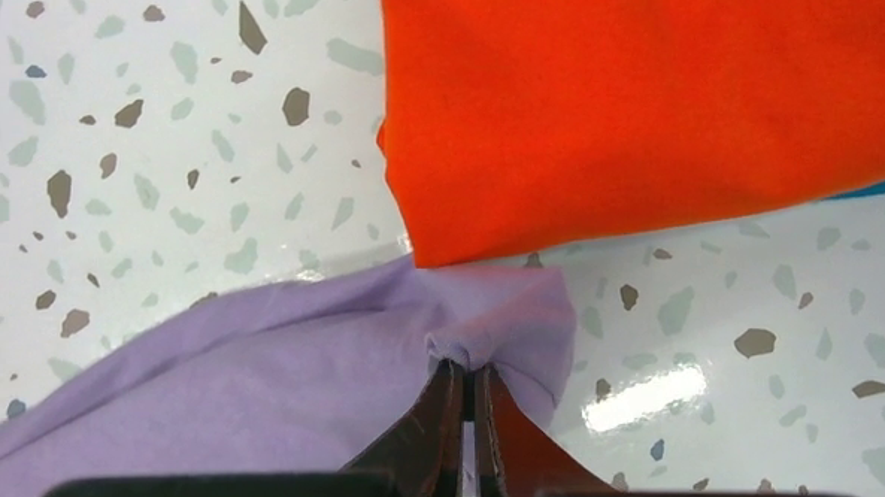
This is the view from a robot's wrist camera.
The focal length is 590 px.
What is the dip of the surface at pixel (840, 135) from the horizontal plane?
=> 17 deg.
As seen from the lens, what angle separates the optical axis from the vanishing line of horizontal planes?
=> 81 deg.
